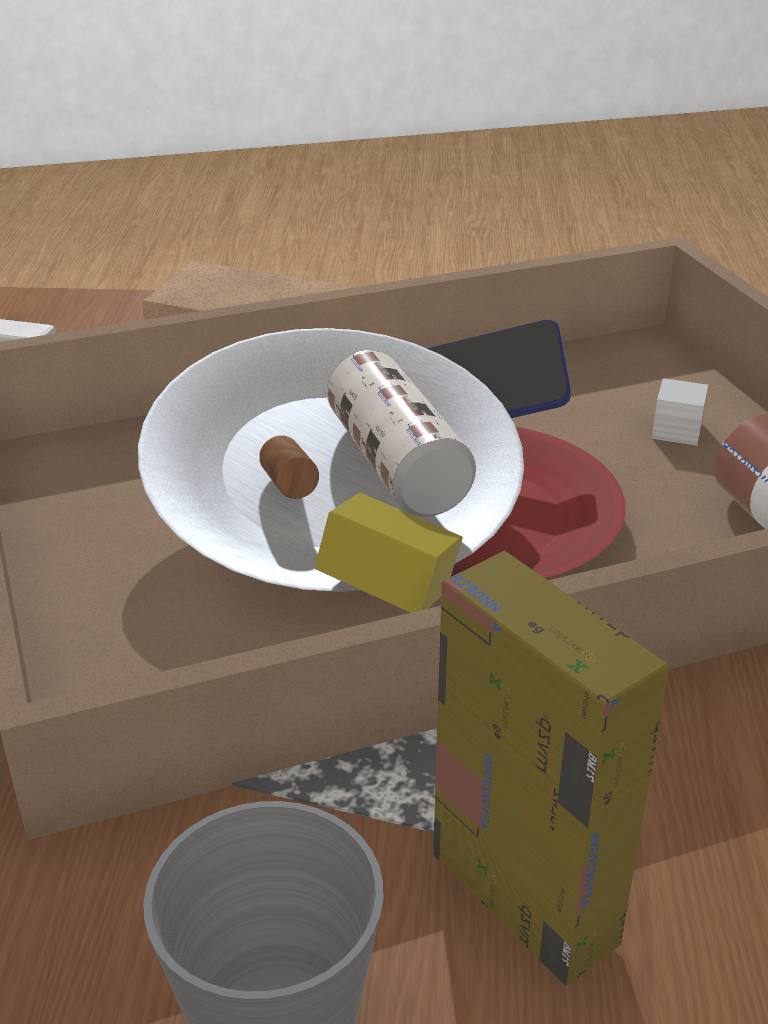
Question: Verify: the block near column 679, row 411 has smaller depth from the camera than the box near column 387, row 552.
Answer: No

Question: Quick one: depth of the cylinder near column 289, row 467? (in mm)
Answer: Roughly 748 mm

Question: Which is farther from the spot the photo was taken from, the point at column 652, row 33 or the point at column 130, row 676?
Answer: The point at column 652, row 33

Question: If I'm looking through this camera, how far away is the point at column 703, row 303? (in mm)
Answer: Roughly 999 mm

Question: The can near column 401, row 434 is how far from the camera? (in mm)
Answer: Roughly 724 mm

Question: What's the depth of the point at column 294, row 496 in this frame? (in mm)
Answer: Roughly 757 mm

